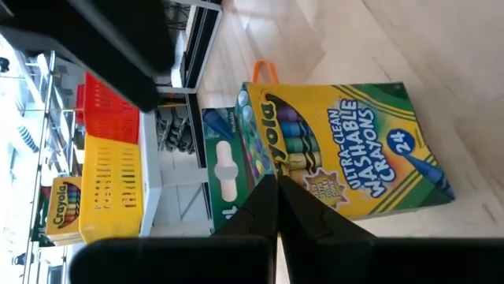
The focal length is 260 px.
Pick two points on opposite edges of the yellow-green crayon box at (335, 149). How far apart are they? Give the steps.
True size ≈ 9.8 cm
Edges: (245, 149), (428, 149)
Size in pixels = 428 - 245 = 183 px
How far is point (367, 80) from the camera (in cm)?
18.1
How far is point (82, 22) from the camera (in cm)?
12.7
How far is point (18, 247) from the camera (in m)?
2.862
